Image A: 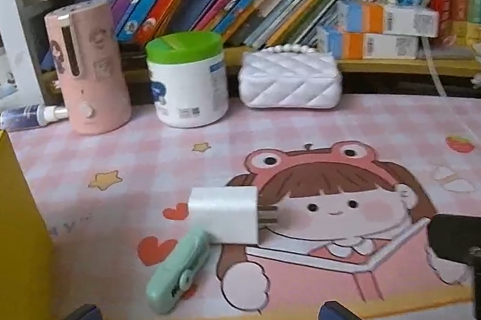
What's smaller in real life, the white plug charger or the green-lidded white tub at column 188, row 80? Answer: the white plug charger
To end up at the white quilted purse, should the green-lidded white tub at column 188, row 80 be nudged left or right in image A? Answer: right
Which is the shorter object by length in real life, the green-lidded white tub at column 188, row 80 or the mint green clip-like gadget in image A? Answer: the mint green clip-like gadget
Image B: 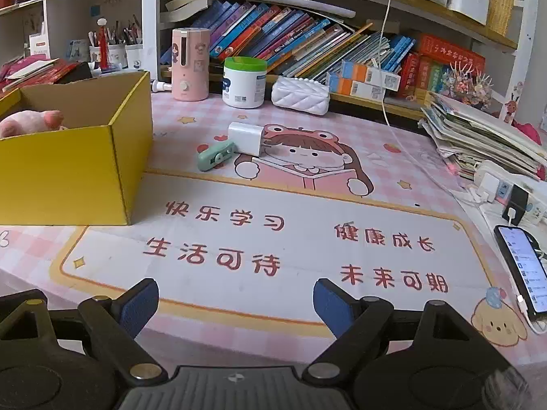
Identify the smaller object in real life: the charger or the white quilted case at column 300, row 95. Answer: the charger
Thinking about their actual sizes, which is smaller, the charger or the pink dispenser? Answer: the charger
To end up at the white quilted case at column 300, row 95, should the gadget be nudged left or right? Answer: right
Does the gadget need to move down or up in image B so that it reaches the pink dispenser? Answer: up
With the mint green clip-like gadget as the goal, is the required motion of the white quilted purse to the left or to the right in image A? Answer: left
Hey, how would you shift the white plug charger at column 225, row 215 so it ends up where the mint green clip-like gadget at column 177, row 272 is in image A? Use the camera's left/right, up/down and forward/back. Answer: left 34 mm, down 39 mm and back 27 mm
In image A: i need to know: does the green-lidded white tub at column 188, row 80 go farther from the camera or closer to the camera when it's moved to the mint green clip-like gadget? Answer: closer
